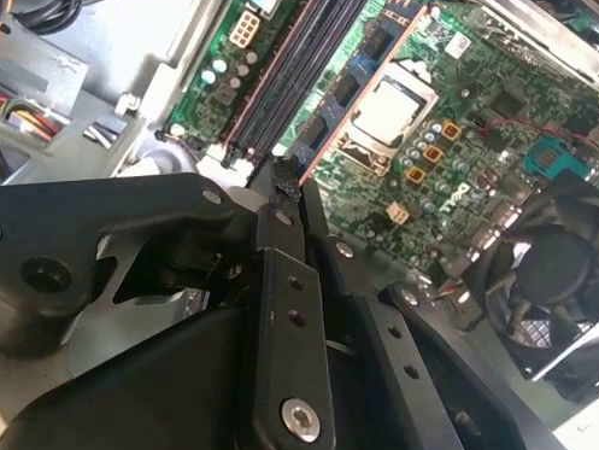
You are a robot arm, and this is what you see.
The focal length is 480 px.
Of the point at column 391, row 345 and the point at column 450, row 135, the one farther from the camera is the point at column 450, row 135.
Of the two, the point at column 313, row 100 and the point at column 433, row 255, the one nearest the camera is the point at column 313, row 100.
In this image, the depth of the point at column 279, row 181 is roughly 15 cm.
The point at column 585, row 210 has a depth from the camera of 27 cm.
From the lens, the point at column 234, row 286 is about 10 cm away.
